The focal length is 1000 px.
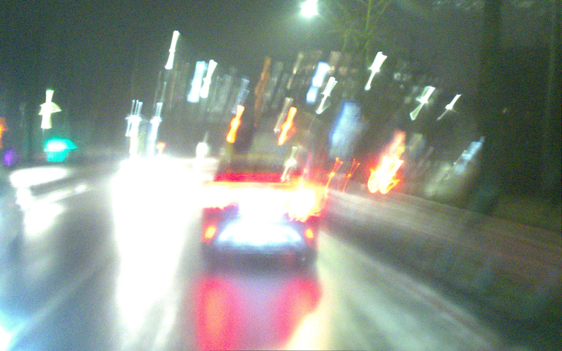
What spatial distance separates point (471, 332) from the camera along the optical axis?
909 centimetres

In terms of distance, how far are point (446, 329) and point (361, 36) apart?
17.6m

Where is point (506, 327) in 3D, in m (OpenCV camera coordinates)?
(2.08, 1.42, 9.17)

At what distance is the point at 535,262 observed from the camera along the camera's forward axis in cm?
934

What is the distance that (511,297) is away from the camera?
36.7 ft

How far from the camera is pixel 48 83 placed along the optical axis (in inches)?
1508

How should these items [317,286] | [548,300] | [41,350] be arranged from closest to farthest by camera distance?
[41,350] → [548,300] → [317,286]

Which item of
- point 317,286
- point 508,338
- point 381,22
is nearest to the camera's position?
point 508,338

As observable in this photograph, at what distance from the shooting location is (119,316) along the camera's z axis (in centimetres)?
980

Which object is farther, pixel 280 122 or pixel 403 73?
pixel 280 122

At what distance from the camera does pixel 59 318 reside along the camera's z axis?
9652 millimetres

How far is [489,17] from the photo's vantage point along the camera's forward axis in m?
14.9

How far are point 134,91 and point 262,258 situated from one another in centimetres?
5128

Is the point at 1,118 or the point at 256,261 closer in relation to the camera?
the point at 256,261

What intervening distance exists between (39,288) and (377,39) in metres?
16.2

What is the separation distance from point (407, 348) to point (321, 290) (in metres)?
5.26

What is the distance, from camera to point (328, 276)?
44.3 feet

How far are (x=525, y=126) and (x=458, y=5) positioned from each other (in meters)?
22.1

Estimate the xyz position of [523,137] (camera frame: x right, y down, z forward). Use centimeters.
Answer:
(882, -125, 3619)

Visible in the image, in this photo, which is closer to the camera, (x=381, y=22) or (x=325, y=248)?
(x=325, y=248)

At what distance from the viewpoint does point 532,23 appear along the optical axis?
563 inches

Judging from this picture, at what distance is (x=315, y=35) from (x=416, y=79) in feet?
11.4

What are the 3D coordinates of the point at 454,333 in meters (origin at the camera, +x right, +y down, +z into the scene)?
(1.61, 1.47, 9.22)
